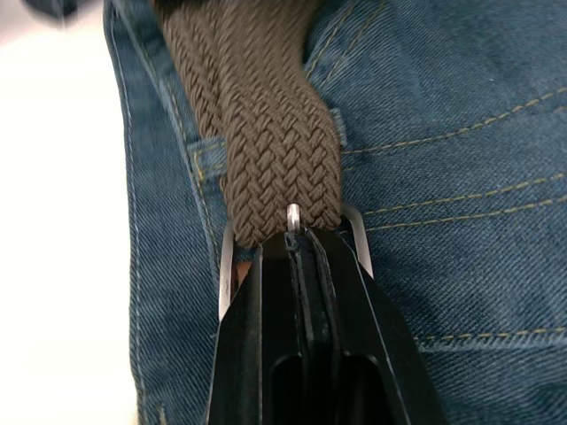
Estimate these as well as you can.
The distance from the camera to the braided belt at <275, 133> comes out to 9.4 cm.
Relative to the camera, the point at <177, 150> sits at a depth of 12.1 cm.
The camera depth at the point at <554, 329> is 7.7 cm.
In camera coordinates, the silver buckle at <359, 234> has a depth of 9.1 cm.
